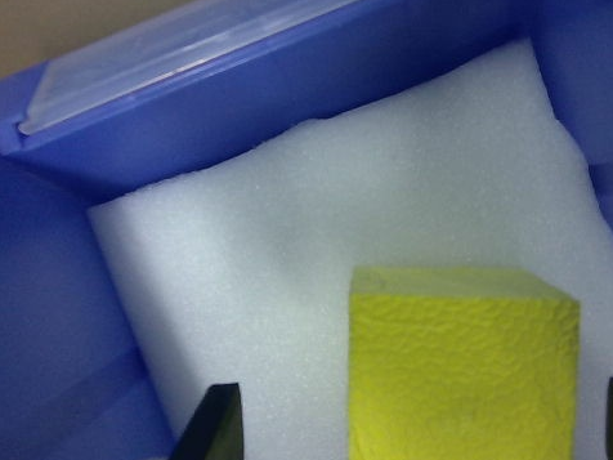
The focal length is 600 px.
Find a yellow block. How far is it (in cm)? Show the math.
Position in the image: (465, 353)
Endpoints: (349, 378), (574, 380)
Size in the image = √((574 − 349)² + (380 − 378)²) = 225 px
Actual size ≈ 5.9 cm
Distance from the camera = focal length × actual size / size in the image = 600 × 5.9 / 225 = 15.7 cm
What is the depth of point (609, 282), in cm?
21.1
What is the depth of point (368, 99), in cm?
21.8
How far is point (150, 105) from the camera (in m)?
0.182
